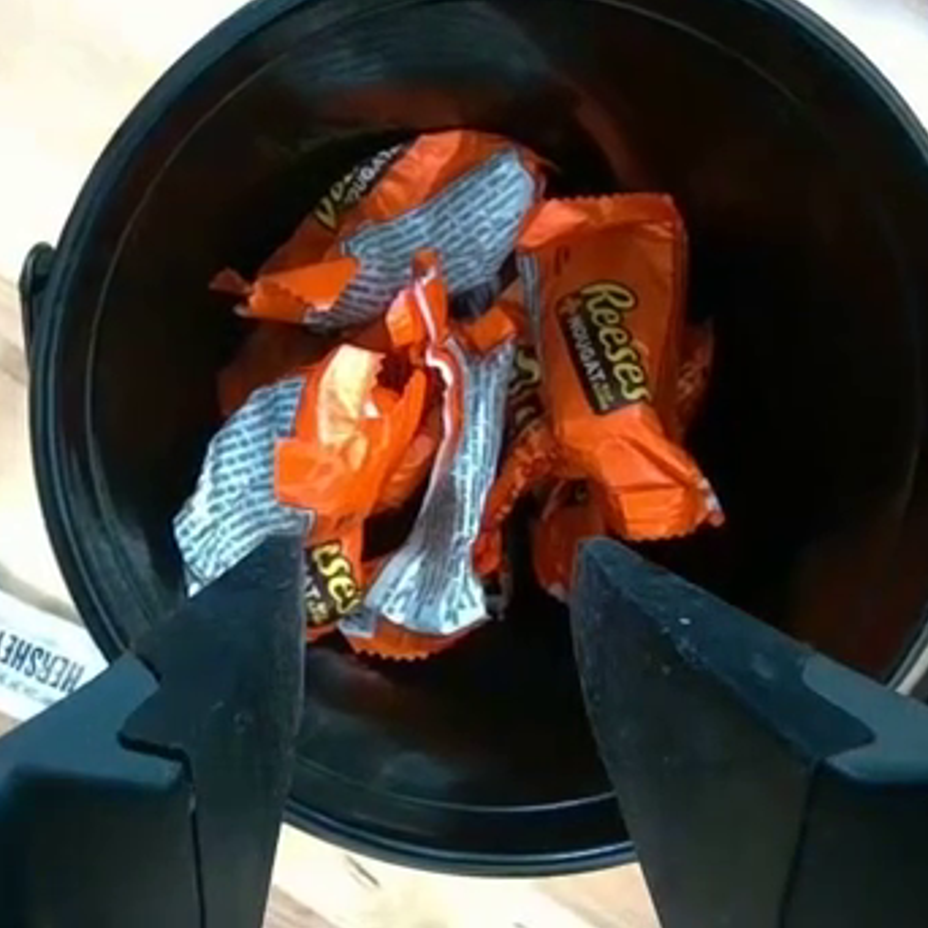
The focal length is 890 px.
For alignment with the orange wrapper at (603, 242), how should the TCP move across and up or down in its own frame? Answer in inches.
1.6 in to the right, then 1.0 in up
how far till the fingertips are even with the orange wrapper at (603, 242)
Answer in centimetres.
10.5 cm
